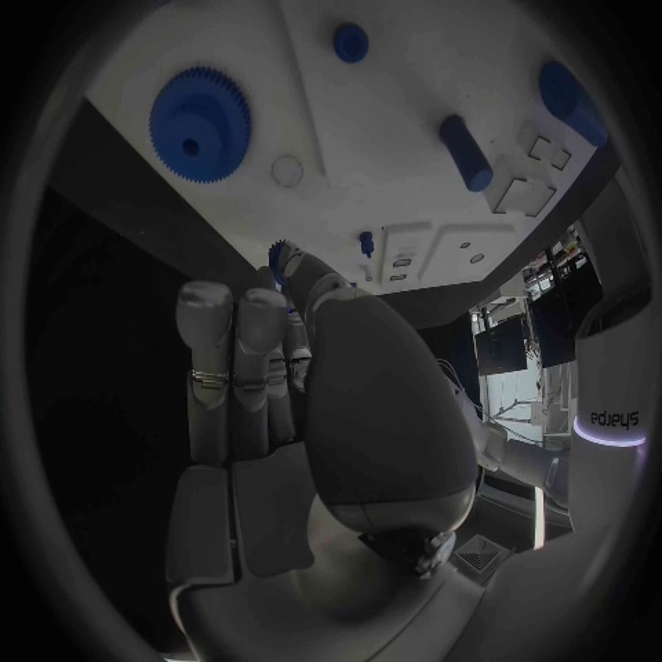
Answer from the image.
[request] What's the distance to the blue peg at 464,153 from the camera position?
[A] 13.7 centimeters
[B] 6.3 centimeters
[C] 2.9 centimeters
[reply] B
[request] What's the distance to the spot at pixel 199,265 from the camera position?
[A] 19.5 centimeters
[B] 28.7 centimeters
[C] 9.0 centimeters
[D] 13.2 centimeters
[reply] A
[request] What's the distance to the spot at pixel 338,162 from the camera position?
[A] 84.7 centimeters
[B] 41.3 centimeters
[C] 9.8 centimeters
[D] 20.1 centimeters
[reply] C
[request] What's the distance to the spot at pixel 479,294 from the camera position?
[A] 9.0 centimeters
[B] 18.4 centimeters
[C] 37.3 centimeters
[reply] C
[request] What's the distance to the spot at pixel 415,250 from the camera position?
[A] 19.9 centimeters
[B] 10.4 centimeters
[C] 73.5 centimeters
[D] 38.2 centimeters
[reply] A
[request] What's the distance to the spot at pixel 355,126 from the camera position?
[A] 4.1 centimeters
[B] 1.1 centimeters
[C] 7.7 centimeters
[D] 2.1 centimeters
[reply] C
